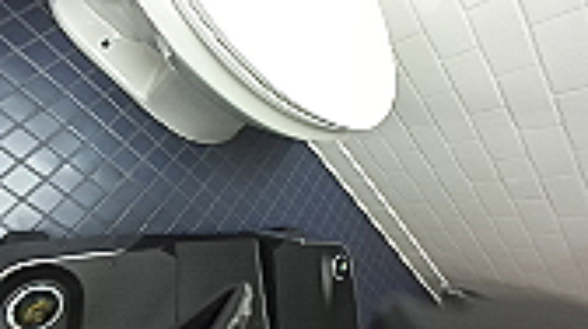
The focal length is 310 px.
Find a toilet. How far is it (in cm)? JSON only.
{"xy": [278, 64], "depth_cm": 44.3}
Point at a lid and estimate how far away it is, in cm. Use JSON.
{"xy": [309, 43], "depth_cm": 49.5}
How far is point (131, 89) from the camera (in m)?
0.72
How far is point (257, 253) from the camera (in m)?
0.65
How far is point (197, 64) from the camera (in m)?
0.42
